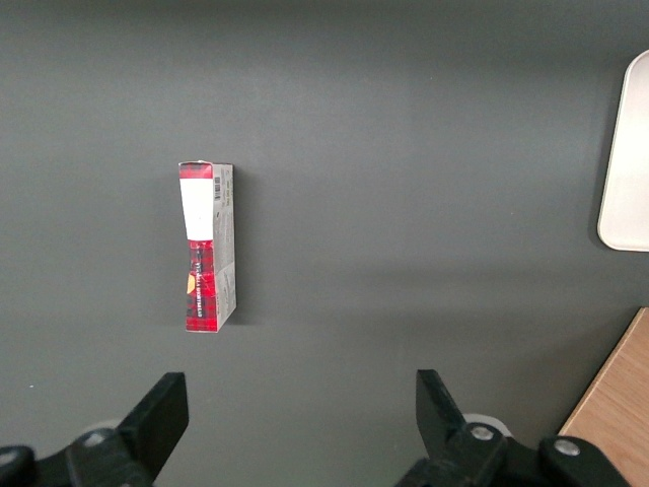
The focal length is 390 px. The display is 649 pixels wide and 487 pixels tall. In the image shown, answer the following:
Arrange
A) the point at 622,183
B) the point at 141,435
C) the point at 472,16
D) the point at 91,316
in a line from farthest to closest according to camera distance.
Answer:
the point at 91,316, the point at 622,183, the point at 472,16, the point at 141,435

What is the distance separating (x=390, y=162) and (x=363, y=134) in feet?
0.173

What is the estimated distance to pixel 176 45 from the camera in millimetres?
503

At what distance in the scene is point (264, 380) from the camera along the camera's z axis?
1.963 ft

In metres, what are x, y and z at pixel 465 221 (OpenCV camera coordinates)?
(0.193, -0.038, 0.546)

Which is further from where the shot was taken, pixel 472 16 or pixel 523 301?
pixel 523 301

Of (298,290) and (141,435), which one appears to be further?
(298,290)

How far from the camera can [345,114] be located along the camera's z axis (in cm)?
51.9

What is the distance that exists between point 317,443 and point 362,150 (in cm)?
45.4

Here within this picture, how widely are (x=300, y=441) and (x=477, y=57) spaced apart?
0.610 m

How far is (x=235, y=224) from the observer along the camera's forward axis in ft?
1.808

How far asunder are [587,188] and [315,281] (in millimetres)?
396

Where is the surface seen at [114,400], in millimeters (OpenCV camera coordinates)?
(-333, 236, 610)

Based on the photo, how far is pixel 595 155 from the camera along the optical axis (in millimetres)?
525

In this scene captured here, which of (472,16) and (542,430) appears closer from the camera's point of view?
(472,16)

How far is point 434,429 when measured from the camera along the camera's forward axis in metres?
0.114

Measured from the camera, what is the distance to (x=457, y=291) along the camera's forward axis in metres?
0.567

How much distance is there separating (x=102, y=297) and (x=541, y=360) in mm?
655

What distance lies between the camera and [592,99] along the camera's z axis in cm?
51.2

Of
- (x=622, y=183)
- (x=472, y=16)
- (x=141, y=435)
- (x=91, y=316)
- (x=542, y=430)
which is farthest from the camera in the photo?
(x=542, y=430)

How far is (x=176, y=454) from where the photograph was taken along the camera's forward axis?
634 millimetres

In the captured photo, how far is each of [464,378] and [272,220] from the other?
1.228 ft

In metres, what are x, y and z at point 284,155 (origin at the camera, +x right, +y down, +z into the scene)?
(-0.058, -0.125, 0.530)
